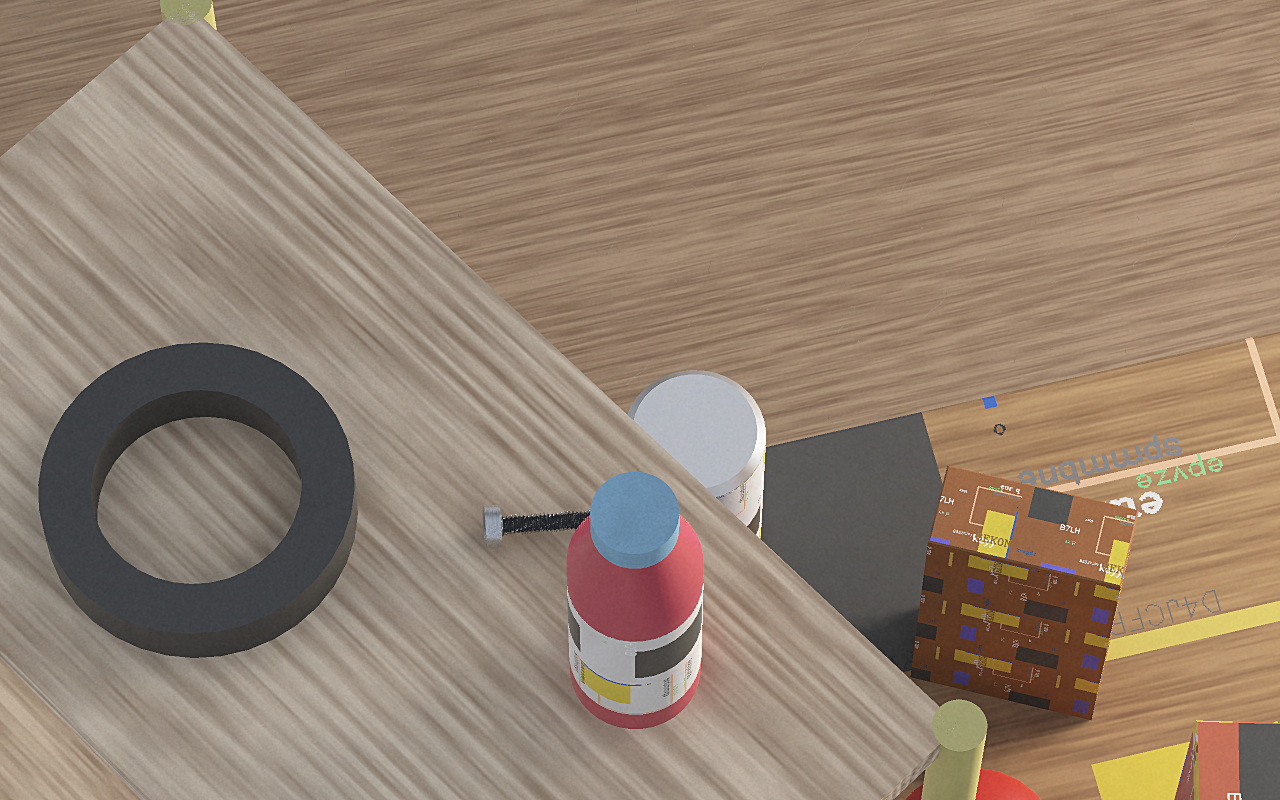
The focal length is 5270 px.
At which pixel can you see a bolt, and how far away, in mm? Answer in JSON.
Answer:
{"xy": [525, 523], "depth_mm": 1911}

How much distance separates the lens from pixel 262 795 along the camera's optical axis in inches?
73.98

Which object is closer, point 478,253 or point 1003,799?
point 1003,799

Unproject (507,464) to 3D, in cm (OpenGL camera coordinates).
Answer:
(-4.9, -2.4, -193.1)

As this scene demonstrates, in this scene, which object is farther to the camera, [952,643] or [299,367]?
[952,643]

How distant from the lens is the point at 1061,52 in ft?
11.087

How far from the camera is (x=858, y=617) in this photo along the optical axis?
8.315 feet

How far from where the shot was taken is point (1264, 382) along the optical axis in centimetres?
258.5

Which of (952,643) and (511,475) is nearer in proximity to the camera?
(511,475)

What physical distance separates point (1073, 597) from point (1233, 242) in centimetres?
97.7

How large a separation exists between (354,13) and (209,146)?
1415mm

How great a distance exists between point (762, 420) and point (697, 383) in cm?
3.5

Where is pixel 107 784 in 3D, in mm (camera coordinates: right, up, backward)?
(-220, -159, -2183)

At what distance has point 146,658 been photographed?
190.0cm

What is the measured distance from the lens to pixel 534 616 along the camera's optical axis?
1907 millimetres

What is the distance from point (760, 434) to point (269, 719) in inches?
23.26

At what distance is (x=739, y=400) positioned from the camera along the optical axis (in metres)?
2.447

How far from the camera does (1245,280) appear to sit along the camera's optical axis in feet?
10.871
